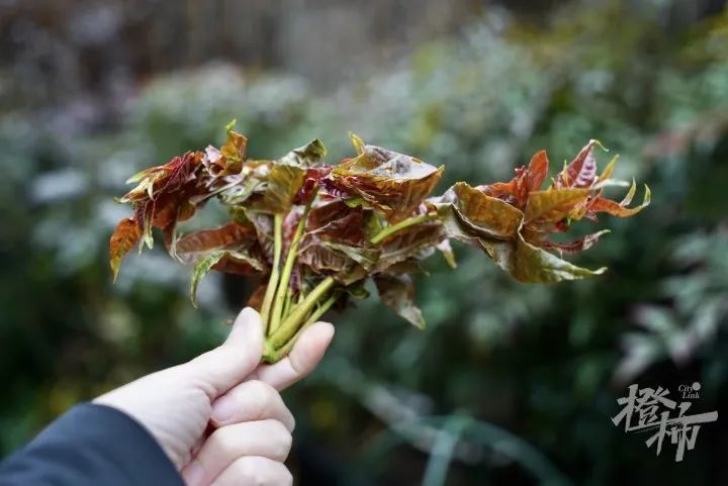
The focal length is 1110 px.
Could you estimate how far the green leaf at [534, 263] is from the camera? I'd estimate 46.3 cm.
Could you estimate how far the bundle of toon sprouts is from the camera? I'd estimate 49.1 cm.
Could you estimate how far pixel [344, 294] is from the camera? I'd estimate 51.2 cm.
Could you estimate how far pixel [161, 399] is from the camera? I'd estimate 45.3 cm.
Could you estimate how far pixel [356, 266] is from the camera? I'd estimate 48.7 cm.
